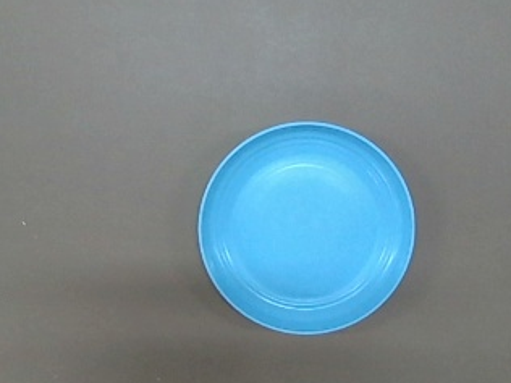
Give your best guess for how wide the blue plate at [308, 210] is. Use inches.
7.7
